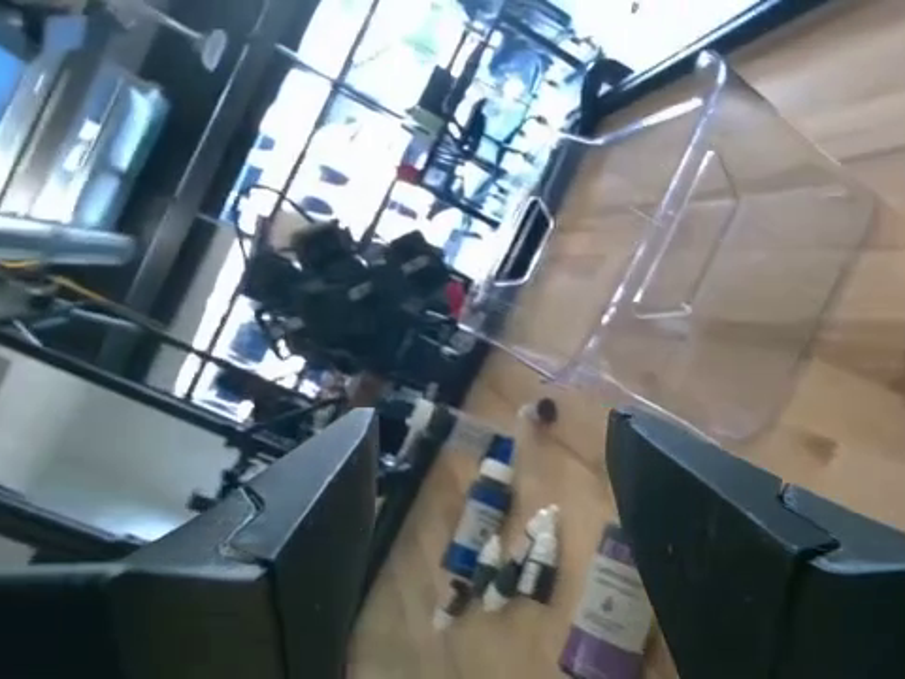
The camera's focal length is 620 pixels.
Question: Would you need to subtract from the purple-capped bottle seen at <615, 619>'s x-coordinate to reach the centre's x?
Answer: yes

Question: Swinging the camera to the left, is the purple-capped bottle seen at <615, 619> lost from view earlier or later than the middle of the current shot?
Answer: earlier

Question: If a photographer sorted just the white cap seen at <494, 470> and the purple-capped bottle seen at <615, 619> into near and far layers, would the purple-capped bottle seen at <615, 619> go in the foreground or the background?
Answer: the foreground

